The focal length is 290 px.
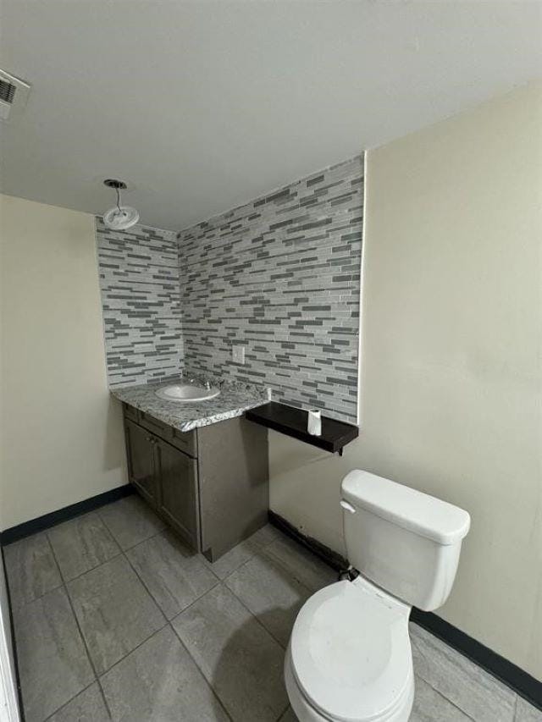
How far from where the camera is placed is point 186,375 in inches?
93.4

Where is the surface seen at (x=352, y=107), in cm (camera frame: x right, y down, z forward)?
(28, -86, 97)

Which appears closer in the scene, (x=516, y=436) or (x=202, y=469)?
(x=516, y=436)

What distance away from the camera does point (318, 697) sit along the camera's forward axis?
0.77 m

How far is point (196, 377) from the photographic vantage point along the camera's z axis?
2285 mm

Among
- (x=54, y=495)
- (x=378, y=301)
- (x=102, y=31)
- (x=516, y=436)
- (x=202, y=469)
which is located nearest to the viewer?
(x=102, y=31)

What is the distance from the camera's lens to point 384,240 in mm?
1209

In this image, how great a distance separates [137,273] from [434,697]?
104 inches

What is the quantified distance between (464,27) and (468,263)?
610 mm

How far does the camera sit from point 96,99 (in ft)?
3.03

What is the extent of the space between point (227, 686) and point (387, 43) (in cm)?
212

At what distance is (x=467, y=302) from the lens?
103 centimetres

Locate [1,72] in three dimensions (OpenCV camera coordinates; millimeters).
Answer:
(-757, -810, 807)

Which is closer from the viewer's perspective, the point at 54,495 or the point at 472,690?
the point at 472,690

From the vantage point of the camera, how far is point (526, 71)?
32.8 inches

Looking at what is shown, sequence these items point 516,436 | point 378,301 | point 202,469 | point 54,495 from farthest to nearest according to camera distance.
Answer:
point 54,495
point 202,469
point 378,301
point 516,436

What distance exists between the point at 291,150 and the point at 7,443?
216 centimetres

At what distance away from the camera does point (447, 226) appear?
1051 millimetres

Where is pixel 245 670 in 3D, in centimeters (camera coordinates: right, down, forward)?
(-10, 121, 112)

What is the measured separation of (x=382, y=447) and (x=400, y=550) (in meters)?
0.40

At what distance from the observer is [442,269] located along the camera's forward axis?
3.52 feet

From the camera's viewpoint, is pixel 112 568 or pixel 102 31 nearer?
pixel 102 31

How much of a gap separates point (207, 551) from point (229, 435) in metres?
0.66
